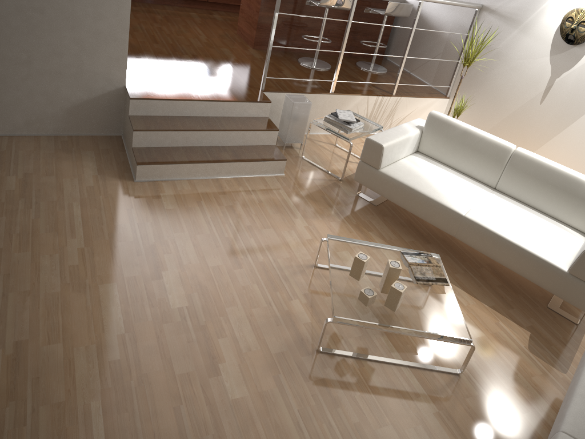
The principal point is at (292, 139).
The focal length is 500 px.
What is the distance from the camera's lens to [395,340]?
9.14 feet

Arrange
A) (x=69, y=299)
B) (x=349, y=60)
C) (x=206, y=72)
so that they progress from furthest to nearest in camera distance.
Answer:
(x=349, y=60), (x=206, y=72), (x=69, y=299)

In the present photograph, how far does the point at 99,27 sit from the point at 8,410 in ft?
8.67

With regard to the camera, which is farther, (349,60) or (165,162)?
(349,60)

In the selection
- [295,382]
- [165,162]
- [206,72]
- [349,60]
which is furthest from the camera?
[349,60]

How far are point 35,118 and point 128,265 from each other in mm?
1728

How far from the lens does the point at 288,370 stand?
2469 millimetres

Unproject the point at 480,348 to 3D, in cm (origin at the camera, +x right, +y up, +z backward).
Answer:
(108, -120, -287)

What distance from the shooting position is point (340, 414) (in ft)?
7.57

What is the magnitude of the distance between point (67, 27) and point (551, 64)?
4.08 meters

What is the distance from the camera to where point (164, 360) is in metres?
2.38

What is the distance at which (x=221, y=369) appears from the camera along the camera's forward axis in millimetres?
2395

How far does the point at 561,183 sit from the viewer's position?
11.8 ft

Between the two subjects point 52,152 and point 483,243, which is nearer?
point 483,243

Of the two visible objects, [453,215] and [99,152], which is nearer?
[453,215]

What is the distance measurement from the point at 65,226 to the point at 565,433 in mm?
2797

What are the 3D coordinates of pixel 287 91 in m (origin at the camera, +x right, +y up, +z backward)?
(-0.05, 0.45, -4.74)

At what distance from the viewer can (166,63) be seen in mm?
4752

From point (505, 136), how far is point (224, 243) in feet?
10.4

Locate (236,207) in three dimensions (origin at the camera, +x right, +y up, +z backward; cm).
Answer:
(-41, -50, -364)

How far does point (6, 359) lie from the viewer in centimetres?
222

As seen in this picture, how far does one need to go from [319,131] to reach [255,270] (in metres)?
2.28

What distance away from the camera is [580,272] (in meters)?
3.01
